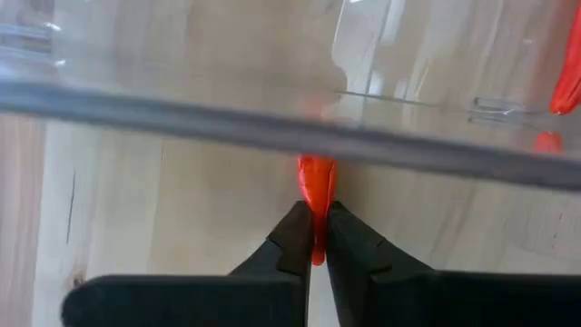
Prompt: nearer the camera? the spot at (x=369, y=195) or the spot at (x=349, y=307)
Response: the spot at (x=349, y=307)

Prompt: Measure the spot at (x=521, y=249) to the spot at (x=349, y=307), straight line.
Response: 3.1 inches

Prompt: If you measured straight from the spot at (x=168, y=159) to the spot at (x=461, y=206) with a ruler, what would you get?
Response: 4.1 inches

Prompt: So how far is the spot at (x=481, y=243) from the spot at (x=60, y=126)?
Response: 6.1 inches

